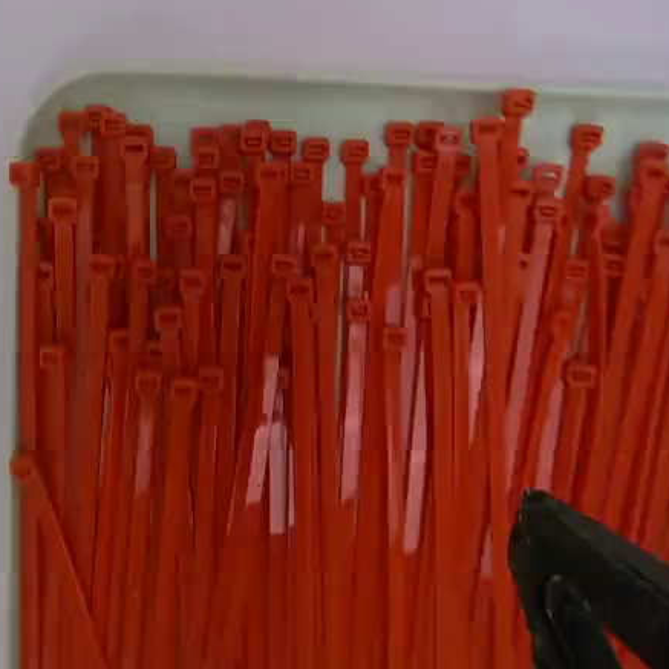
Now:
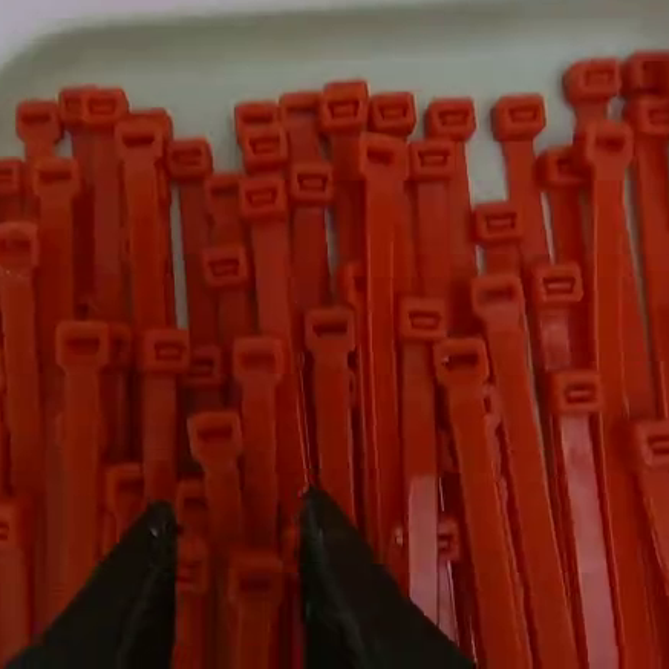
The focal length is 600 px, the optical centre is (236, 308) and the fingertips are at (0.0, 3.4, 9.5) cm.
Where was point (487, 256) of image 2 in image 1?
[327, 231]
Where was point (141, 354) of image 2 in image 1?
[131, 273]
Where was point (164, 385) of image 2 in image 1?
[142, 291]
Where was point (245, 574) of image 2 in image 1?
[179, 387]
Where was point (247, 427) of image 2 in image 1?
[184, 316]
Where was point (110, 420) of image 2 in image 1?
[113, 306]
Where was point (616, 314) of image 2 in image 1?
[386, 271]
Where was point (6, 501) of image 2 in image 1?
[55, 345]
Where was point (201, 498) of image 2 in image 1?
[158, 350]
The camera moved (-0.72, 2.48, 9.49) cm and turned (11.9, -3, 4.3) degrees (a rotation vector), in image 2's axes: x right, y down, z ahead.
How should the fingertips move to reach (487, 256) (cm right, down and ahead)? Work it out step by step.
In image 1: (327, 231)
Lens distortion: small
Without the rotation = (327, 231) rotated by (-11.9, 3, -4.3) degrees = (357, 348)
Shift in x = 357 - 487 = -130 px
Pixels from centre = 357 - 236 = 121 px
Depth = (focal length · move right - pixels from centre · move ahead) / shift = (600 · (-0.72) - 121 · 9.49) / (-130) = (-432 - 1148.29) / (-130) = -1580.29 / (-130) = 12.2 cm
Right of the camera = (x - centre x) · depth / focal length = (487 - 236) · 12.2 / 600 = 5.1 cm
Down from the camera = (y - centre y) · depth / focal length = (256 - 308) · 12.2 / 600 = -1.1 cm
From the fingertips = (right, down, depth) - fingertips = (5.1, -1.1, 12.2) - (0.0, 3.4, 9.5) = (5.1, -4.5, 2.7) cm
Between the fingers? no
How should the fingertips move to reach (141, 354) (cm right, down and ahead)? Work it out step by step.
In image 1: (131, 273)
Lens distortion: small
Without the rotation = (131, 273) rotated by (-11.9, 3, -4.3) degrees = (165, 405)
Shift in y = 405 - 354 = 51 px
Pixels from centre = 405 - 308 = 97 px
Depth = (focal length · move down - pixels from centre · move ahead) / shift = (600 · 2.48 - 97 · 9.49) / 51 = (1488 - 920.53) / 51 = 567.47 / 51 = 11.1 cm
Right of the camera = (x - centre x) · depth / focal length = (141 - 236) · 11.1 / 600 = -1.8 cm
Down from the camera = (y - centre y) · depth / focal length = (354 - 308) · 11.1 / 600 = 0.9 cm
From the fingertips = (right, down, depth) - fingertips = (-1.8, 0.9, 11.1) - (0.0, 3.4, 9.5) = (-1.8, -2.5, 1.6) cm
Between the fingers? no
